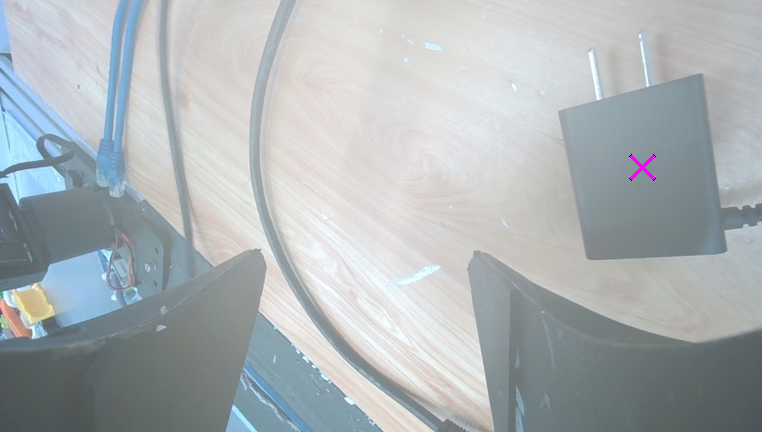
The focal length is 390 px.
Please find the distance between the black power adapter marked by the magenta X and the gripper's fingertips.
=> Roughly 0.097 m.
